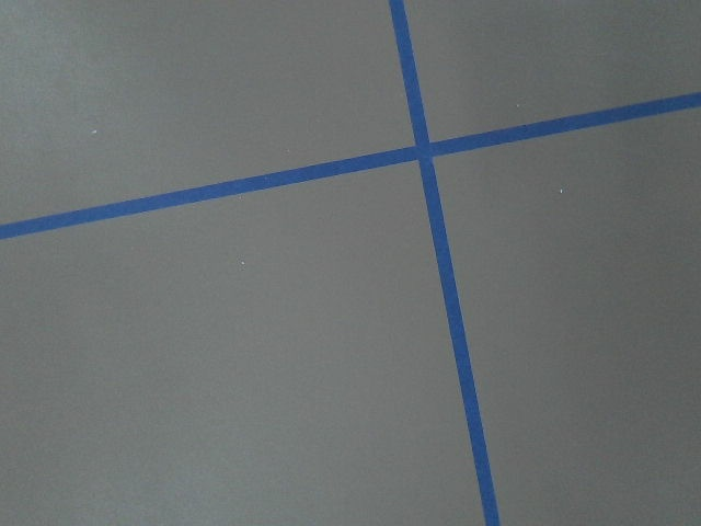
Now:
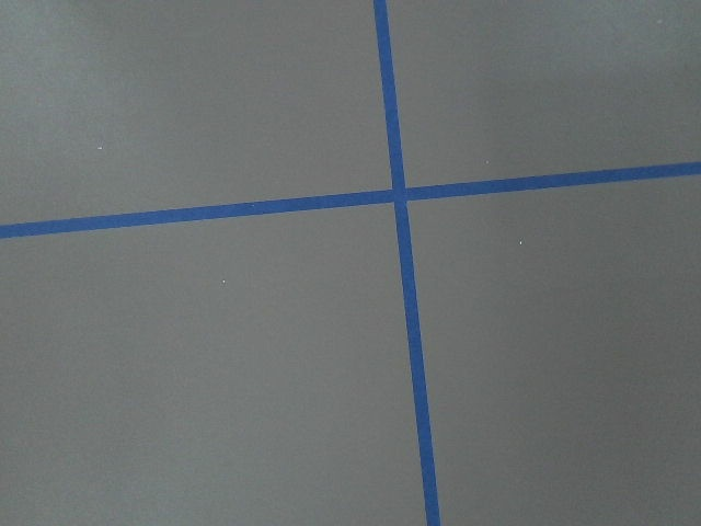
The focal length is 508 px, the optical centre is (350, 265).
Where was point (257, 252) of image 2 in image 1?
[275, 228]
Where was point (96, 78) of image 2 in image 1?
[83, 55]
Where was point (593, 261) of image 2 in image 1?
[643, 204]
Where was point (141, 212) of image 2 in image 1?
[147, 196]
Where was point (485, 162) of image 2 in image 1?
[516, 106]
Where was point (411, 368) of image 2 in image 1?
[452, 338]
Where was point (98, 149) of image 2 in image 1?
[93, 133]
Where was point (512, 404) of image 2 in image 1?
[564, 368]
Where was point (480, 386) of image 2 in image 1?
[528, 351]
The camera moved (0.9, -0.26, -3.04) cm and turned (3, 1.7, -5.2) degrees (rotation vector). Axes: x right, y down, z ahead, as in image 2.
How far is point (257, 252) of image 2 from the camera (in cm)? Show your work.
In image 1: (275, 228)
Lens distortion: small
Without the rotation = (275, 228) rotated by (-3, -1.7, 5.2) degrees = (262, 247)
Shift in x = 262 - 257 = 5 px, too small to triangulate
Depth ≈ 39.0 cm
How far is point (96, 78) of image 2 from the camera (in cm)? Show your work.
In image 1: (83, 55)
Lens distortion: small
Without the rotation = (83, 55) rotated by (-3, -1.7, 5.2) degrees = (88, 59)
Shift in y = 59 - 78 = -19 px
Pixels from centre = 59 - 265 = -206 px
Depth = (focal length * move down - pixels from centre * move ahead) / shift = (508 * (-0.26) - (-206) * (-3.04)) / (-19) = (-132.08 - 626.24) / (-19) = -758.32 / (-19) = 39.9 cm
